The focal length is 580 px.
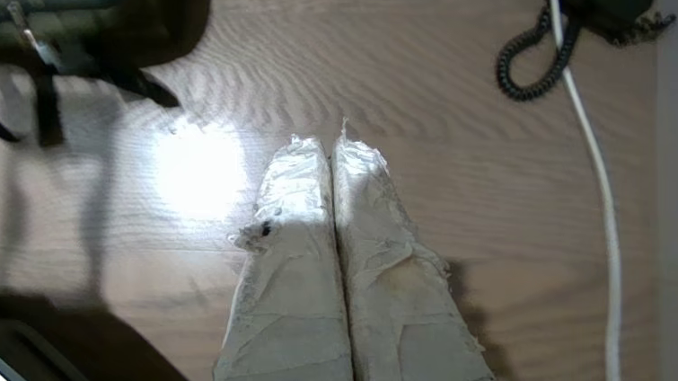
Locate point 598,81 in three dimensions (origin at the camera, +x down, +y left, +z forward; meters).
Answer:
(-0.119, -0.280, 0.666)

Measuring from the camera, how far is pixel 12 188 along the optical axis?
0.609 meters

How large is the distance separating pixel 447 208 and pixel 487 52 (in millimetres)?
176

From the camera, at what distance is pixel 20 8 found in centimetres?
46.2

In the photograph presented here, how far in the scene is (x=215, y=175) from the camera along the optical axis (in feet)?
2.063

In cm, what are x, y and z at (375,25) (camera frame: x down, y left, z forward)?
(-18.1, -3.9, 64.9)

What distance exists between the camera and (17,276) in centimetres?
60.5

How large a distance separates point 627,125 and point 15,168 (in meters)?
0.671

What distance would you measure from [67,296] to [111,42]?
277 mm

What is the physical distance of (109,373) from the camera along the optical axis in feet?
2.000

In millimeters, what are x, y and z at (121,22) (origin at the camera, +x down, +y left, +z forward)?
(-152, 196, 509)

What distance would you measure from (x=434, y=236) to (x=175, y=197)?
0.283 metres

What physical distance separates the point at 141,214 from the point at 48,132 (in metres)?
0.137

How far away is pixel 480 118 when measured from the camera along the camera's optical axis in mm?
655

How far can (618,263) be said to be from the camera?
26.27 inches

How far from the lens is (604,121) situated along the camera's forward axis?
666mm

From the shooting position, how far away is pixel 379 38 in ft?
2.130

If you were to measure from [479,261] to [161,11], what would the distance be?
0.420 m
